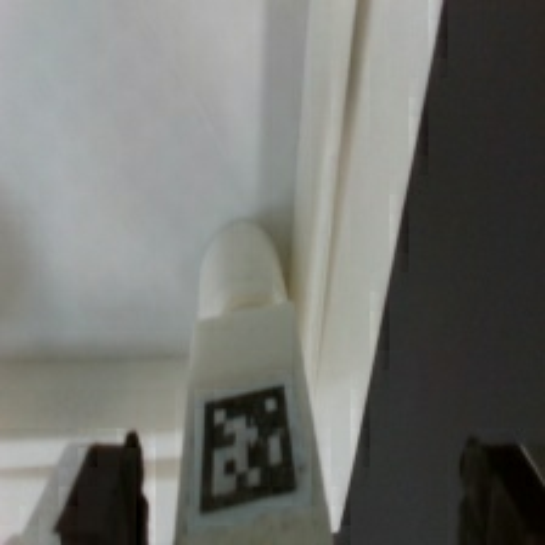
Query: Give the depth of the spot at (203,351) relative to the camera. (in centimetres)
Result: 10.8 centimetres
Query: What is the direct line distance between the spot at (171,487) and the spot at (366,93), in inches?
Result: 4.1 inches
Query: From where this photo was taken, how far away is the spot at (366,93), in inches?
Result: 4.5 inches
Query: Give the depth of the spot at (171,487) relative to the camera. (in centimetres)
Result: 14.2 centimetres
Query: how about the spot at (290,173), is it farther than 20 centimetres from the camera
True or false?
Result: false
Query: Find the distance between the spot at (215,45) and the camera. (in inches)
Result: 5.1 inches
